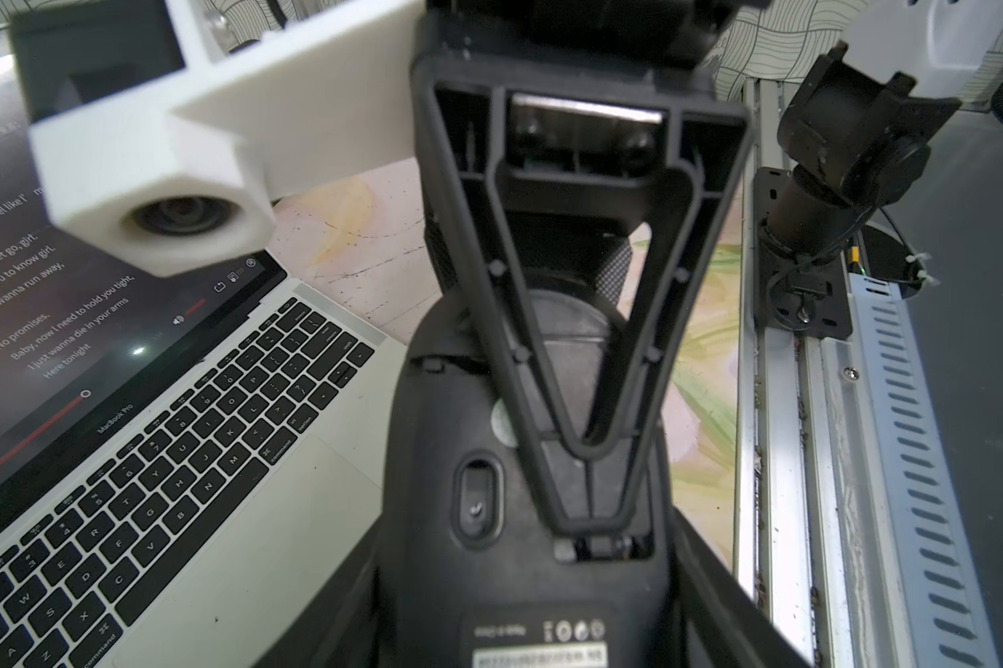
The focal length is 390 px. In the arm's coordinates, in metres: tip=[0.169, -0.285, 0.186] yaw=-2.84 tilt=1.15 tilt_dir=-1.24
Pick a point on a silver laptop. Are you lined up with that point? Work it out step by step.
Silver laptop: pixel (180, 408)
Going straight down, the gripper lands at: (527, 530)
Offset right in the image: about -0.263 m
Offset up in the image: about 0.108 m
Image right, in the arm's axes = (cos(yaw), sin(yaw)) = (cos(-2.84), sin(-2.84)) = (-0.955, -0.297)
Image up, in the arm's axes = (-sin(yaw), cos(yaw)) = (0.297, -0.955)
Move = offset right * image right + offset up * image up = -0.263 * (-0.955, -0.297) + 0.108 * (0.297, -0.955) = (0.283, -0.025) m
Goal = tip + move = (0.169, -0.285) + (0.283, -0.025) = (0.452, -0.310) m
Distance to move = sqrt(0.283^2 + (-0.025)^2) = 0.284 m
Lined up (within 0.02 m)? 0.284 >= 0.02, so no
